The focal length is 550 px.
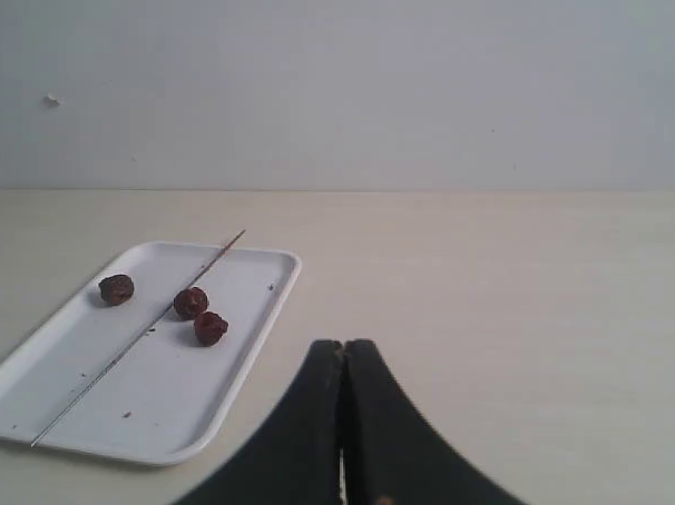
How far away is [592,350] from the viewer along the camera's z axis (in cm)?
42.9

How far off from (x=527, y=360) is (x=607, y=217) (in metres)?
0.27

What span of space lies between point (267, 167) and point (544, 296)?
0.35 m

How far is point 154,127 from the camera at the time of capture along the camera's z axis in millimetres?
655

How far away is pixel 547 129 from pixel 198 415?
0.47 m

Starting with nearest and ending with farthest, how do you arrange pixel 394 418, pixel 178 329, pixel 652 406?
1. pixel 394 418
2. pixel 652 406
3. pixel 178 329

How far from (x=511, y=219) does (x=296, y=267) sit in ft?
0.82

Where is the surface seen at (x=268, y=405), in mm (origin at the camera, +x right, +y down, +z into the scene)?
(-48, 108, 395)

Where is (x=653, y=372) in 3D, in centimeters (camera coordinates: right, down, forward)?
(23.1, 8.7, 40.7)

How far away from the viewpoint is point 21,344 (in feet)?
1.47

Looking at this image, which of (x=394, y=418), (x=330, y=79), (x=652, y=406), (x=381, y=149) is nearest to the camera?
(x=394, y=418)

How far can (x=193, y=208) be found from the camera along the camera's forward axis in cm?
66.3

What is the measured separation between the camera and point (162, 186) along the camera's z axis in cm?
70.1

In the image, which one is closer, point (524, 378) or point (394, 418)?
point (394, 418)

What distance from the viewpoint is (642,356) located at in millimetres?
421

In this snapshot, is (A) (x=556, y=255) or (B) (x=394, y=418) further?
(A) (x=556, y=255)

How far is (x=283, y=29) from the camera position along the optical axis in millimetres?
577

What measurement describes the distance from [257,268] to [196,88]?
0.767 feet

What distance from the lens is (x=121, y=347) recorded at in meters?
0.45

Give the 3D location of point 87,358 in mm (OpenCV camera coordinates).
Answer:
(-196, 83, 441)

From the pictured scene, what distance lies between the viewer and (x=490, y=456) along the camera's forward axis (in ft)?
1.15

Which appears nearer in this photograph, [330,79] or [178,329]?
[178,329]

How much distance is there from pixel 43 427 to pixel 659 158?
0.65 m
